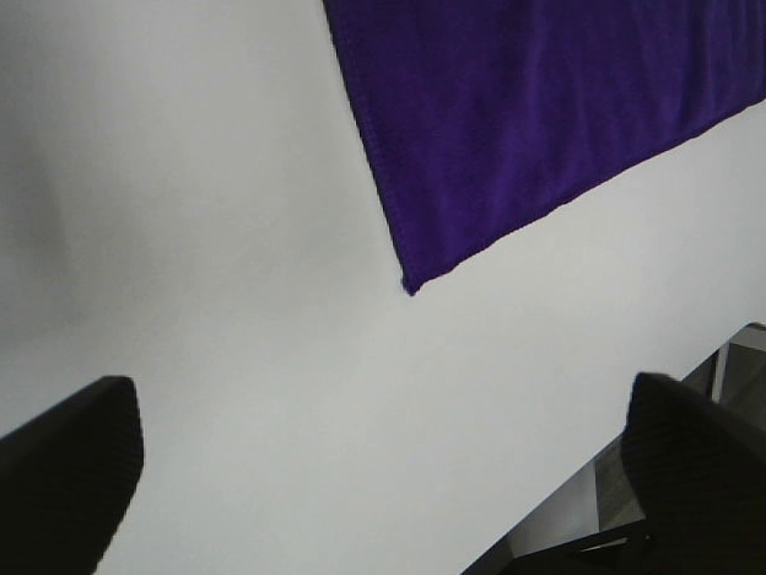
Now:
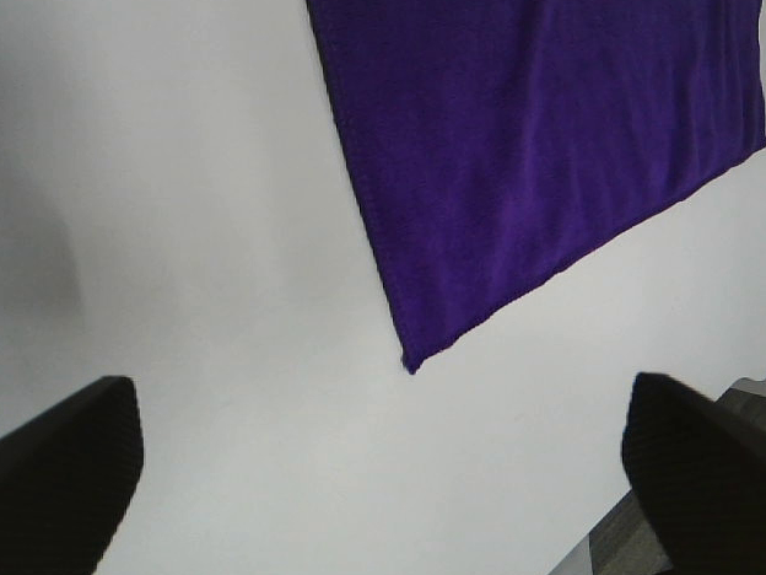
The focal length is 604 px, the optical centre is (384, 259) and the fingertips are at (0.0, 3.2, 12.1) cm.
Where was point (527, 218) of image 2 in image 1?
[530, 147]
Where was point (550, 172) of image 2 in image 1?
[555, 102]
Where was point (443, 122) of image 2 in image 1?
[444, 46]
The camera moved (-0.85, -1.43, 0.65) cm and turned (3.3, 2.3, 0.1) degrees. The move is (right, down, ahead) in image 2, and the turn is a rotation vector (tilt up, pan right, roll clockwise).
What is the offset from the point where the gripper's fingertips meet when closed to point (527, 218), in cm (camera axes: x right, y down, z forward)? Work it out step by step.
In image 1: (530, 147)
Lens distortion: small
With the camera's turn undone = (530, 147) rotated by (-3.3, -2.3, -0.1) degrees = (503, 183)
Parallax in y = 183 - 218 = -35 px
Pixels from centre = 183 - 259 = -76 px
Depth = (focal length * move down - pixels from centre * move ahead) / parallax = (604 * (-1.43) - (-76) * 0.65) / (-35) = (-863.72 - (-49.4)) / (-35) = -814.32 / (-35) = 23.3 cm
Right of the camera = (x - centre x) * depth / focal length = (527 - 384) * 23.3 / 604 = 5.5 cm
Down from the camera = (y - centre y) * depth / focal length = (218 - 259) * 23.3 / 604 = -1.6 cm
From the fingertips = (right, down, depth) - fingertips = (5.5, -1.6, 23.3) - (0.0, 3.2, 12.1) = (5.5, -4.8, 11.2) cm
Would closing now pinch that exact spot? no
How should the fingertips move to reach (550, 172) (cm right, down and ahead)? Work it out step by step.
In image 1: (555, 102)
Lens distortion: small
With the camera's turn undone = (555, 102) rotated by (-3.3, -2.3, -0.1) degrees = (527, 140)
Parallax in y = 140 - 172 = -32 px
Pixels from centre = 140 - 259 = -119 px
Depth = (focal length * move down - pixels from centre * move ahead) / parallax = (604 * (-1.43) - (-119) * 0.65) / (-32) = (-863.72 - (-77.35)) / (-32) = -786.37 / (-32) = 24.6 cm
Right of the camera = (x - centre x) * depth / focal length = (550 - 384) * 24.6 / 604 = 6.8 cm
Down from the camera = (y - centre y) * depth / focal length = (172 - 259) * 24.6 / 604 = -3.5 cm
From the fingertips = (right, down, depth) - fingertips = (6.8, -3.5, 24.6) - (0.0, 3.2, 12.1) = (6.8, -6.7, 12.5) cm
Would closing now pinch that exact spot? no
